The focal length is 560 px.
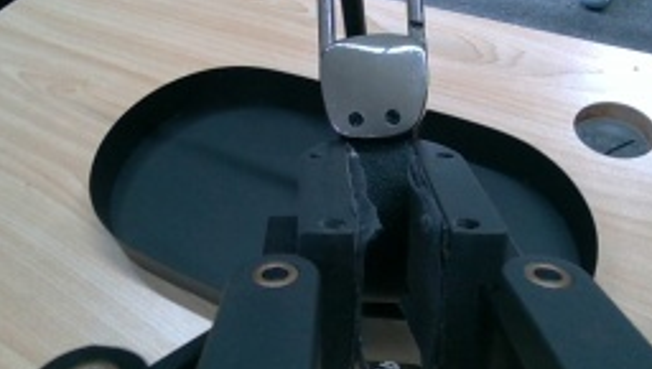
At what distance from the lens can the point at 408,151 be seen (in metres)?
0.10

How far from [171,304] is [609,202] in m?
0.26

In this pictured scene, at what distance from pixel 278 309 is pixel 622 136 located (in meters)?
0.36

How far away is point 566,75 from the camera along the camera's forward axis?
1.272ft

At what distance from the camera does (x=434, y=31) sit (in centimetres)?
43.5

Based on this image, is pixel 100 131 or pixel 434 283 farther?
pixel 100 131

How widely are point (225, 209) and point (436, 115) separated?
142 millimetres

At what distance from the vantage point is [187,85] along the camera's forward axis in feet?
1.27

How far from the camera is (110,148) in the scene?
14.17 inches

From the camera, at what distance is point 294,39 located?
0.45m

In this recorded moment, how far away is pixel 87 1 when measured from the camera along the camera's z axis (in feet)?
1.71

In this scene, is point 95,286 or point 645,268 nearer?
point 645,268

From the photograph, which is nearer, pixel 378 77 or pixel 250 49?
pixel 378 77

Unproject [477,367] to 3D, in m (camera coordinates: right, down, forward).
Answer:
(0.022, 0.026, 0.080)

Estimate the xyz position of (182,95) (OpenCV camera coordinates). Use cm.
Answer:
(-10.1, -6.3, 38.9)

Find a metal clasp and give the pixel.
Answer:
[373,41]

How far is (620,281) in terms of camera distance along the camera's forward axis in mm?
290

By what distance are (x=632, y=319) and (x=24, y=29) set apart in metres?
0.53
